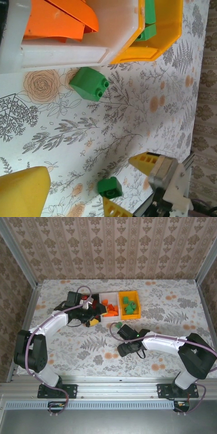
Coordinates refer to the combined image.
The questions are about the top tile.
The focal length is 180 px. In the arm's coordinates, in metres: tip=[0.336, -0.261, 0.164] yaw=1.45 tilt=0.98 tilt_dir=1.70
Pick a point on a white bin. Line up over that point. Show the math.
White bin: pixel (64, 51)
Spot straight below the gripper: (15, 124)
Gap right in the image ≈ 0.032 m
Gap up in the image ≈ 0.068 m
Image right, in the arm's axes = (cos(yaw), sin(yaw)) = (cos(1.45), sin(1.45)) = (0.121, 0.993)
Image up, in the arm's axes = (-sin(yaw), cos(yaw)) = (-0.993, 0.121)
Move = gap right × image right + gap up × image up = 0.032 × (0.121, 0.993) + 0.068 × (-0.993, 0.121) = (-0.064, 0.040) m
Goal = tip + move = (0.336, -0.261) + (-0.064, 0.040) = (0.272, -0.221) m
Distance to move = √((-0.064)² + 0.040²) = 0.075 m
Lined up already (within 0.02 m)? 0.075 ≥ 0.02, so no
